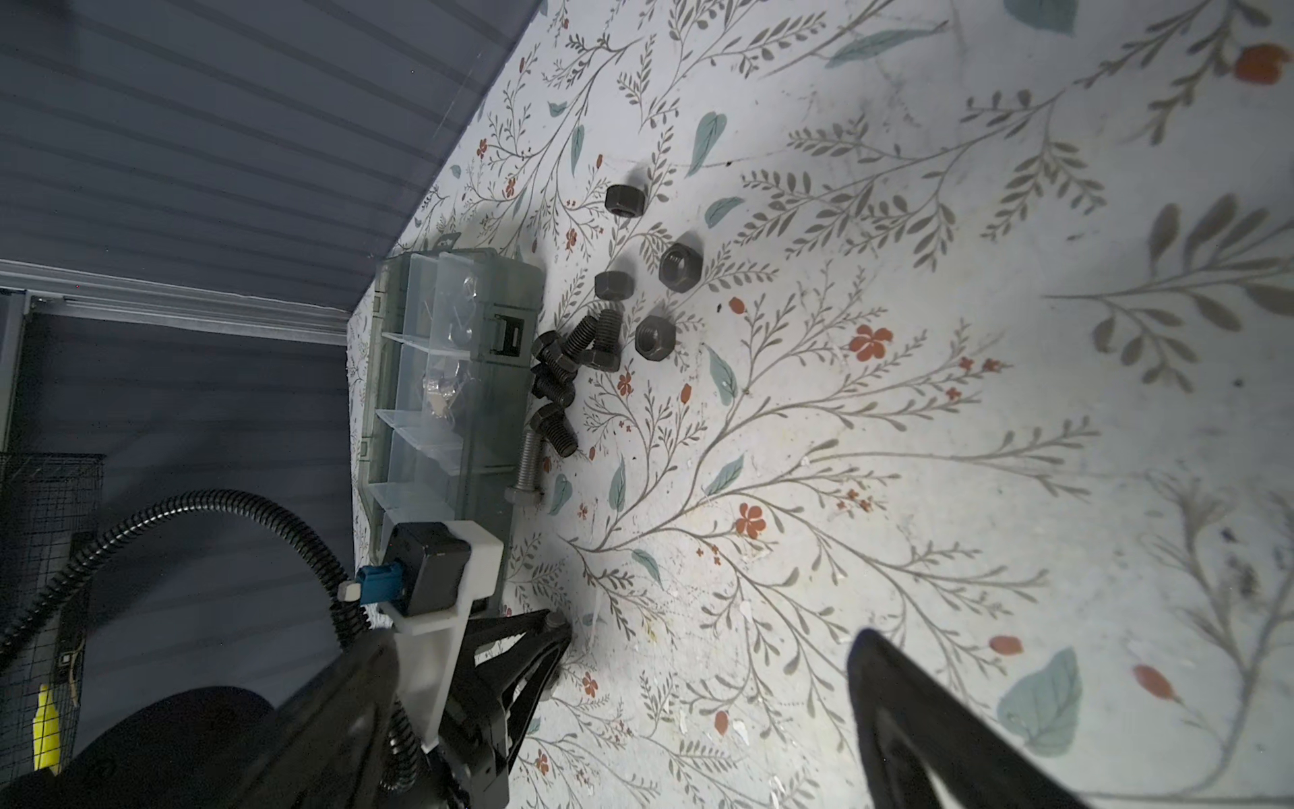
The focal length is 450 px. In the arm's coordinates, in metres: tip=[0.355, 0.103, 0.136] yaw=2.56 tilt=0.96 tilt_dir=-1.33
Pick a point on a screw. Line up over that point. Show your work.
Screw: at (546, 349)
Going straight down, the gripper lands at: (848, 556)
Error right in the image ~ -0.185 m
Error up in the image ~ 0.106 m
Image right, in the arm's axes = (cos(yaw), sin(yaw)) = (cos(2.56), sin(2.56)) = (-0.836, 0.549)
Image up, in the arm's axes = (-sin(yaw), cos(yaw)) = (-0.549, -0.836)
Move = error right * image right + error up * image up = -0.185 * (-0.836, 0.549) + 0.106 * (-0.549, -0.836) = (0.096, -0.190) m
Target = tip + move = (0.355, 0.103) + (0.096, -0.190) = (0.451, -0.087) m
Length of the move = sqrt(0.096**2 + (-0.190)**2) = 0.213 m
Lined up already (within 0.02 m)? 0.213 >= 0.02, so no
